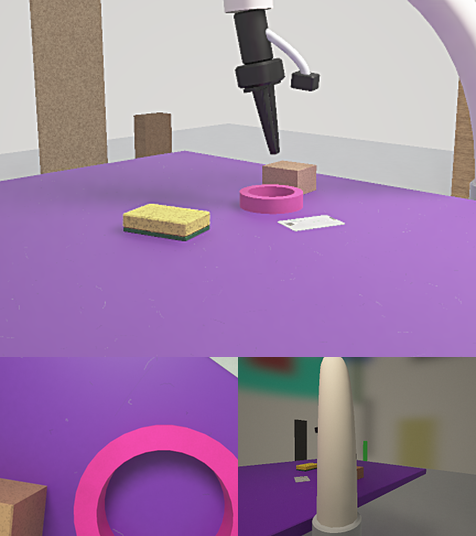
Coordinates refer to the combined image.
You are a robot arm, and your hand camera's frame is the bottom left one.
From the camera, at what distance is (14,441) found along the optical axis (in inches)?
7.94

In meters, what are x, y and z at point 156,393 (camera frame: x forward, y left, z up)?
(0.186, -0.023, 0.032)

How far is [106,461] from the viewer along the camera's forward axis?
16.9 centimetres

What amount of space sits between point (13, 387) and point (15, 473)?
0.181 feet

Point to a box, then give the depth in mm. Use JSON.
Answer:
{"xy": [4, 529], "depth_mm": 157}

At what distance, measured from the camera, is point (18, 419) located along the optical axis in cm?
20.0

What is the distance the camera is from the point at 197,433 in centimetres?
16.1

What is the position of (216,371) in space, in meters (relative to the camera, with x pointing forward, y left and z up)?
(0.179, -0.057, 0.044)

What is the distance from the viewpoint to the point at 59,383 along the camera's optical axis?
7.63 inches

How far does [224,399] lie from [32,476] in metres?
0.13

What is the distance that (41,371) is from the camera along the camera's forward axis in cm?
19.5

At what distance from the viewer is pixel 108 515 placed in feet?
0.65

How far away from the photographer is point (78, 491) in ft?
0.57

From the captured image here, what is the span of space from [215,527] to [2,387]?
6.39 inches

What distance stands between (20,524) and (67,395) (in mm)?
82
